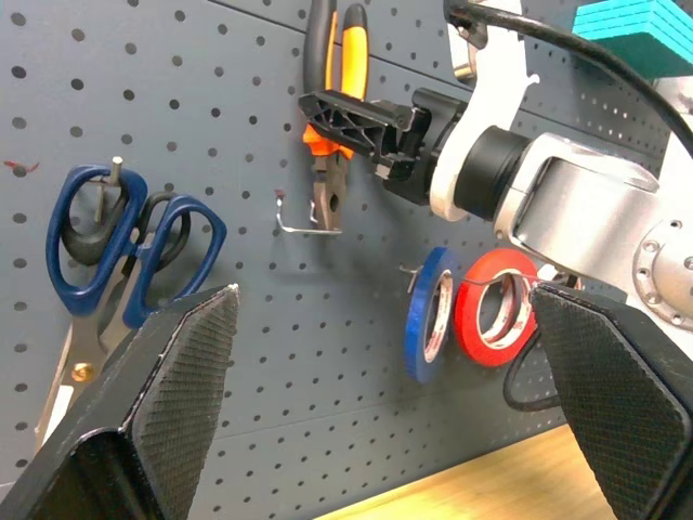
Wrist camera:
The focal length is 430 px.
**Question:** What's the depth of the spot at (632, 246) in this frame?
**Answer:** 19.1 cm, roughly.

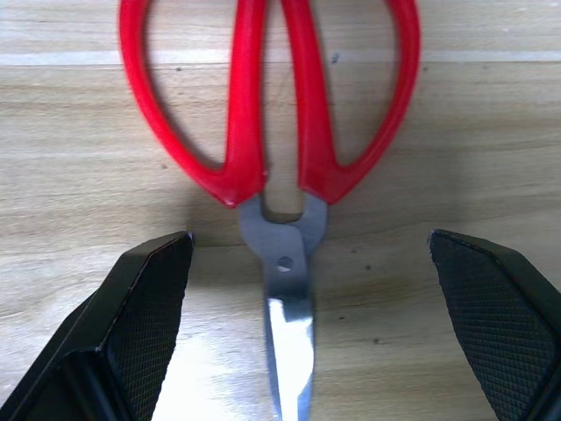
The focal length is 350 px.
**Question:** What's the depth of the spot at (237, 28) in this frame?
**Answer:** 10.2 cm, roughly.

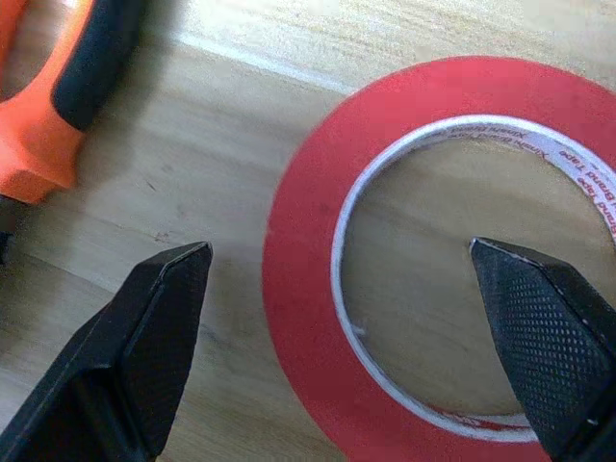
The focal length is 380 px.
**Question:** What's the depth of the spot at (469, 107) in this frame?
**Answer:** 10.0 cm, roughly.

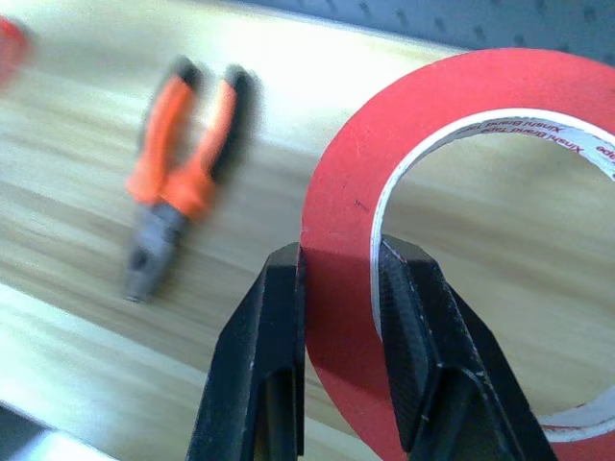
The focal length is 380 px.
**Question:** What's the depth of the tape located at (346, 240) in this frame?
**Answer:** 9.0 cm, roughly.

